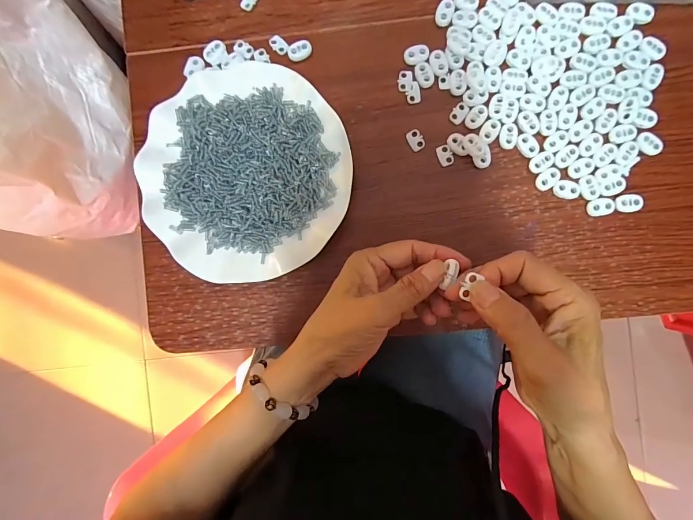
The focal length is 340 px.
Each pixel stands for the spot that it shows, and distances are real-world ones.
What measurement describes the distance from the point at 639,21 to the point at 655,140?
0.107 meters

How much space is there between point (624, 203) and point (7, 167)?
2.404 ft

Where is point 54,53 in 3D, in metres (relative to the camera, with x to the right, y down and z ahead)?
(-0.448, -0.317, 0.549)

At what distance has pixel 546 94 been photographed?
297 millimetres

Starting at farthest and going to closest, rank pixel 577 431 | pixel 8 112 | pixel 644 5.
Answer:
pixel 8 112
pixel 644 5
pixel 577 431

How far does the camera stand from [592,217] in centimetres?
29.8

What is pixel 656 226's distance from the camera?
0.962 feet

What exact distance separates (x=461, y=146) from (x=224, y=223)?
0.224 m

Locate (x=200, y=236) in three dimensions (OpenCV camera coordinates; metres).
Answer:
(-0.131, -0.021, 0.312)

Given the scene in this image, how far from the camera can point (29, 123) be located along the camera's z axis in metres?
0.514

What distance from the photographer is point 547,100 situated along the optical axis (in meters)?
0.297

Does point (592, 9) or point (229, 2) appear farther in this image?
point (229, 2)

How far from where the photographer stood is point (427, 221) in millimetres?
313

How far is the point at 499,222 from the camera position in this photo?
304mm

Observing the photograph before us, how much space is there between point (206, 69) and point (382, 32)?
167mm

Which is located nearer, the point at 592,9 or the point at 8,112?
the point at 592,9

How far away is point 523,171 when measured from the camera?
301 mm

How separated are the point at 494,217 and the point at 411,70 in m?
0.154

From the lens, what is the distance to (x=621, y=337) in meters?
0.762

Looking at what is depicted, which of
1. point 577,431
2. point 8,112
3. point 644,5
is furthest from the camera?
point 8,112

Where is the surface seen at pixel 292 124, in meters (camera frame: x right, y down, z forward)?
(-0.047, -0.119, 0.303)

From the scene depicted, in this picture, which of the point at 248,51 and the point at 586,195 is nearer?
the point at 586,195

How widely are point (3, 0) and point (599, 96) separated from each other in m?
0.742
